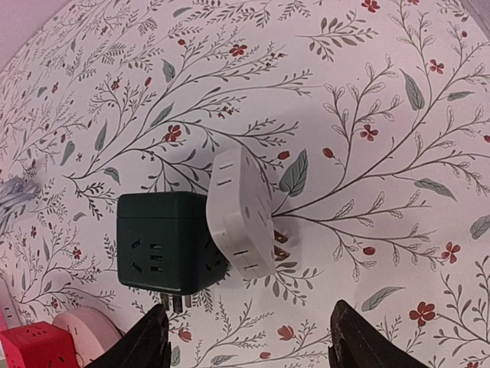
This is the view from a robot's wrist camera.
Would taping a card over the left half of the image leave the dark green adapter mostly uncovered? no
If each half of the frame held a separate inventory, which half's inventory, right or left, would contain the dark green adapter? left
